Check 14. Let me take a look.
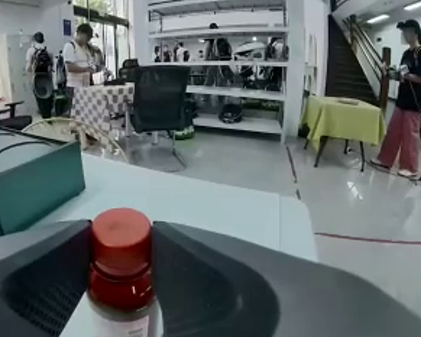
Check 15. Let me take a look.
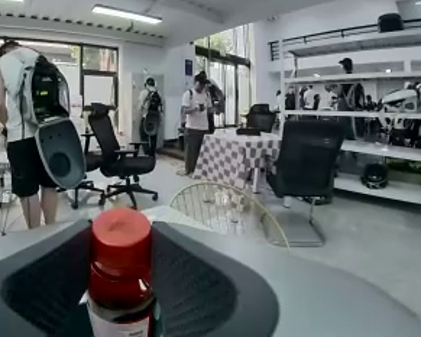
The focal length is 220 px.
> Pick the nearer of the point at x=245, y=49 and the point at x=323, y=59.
It looks like the point at x=245, y=49 is nearer.
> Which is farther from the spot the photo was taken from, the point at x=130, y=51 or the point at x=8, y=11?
I think the point at x=130, y=51.
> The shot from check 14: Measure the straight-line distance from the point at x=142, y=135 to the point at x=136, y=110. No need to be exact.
Estimated: 4 ft.
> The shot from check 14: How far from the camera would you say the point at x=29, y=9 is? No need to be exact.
I'd estimate 9 ft.
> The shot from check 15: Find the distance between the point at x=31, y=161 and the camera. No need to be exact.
4 ft or so.
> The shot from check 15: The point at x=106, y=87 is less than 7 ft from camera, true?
Nope.
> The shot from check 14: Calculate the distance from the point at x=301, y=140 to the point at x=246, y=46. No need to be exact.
Around 5 ft, point to point.
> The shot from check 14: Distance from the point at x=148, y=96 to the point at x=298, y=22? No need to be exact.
Around 8 ft, point to point.
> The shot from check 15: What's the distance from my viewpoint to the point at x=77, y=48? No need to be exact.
Somewhere near 12 ft.
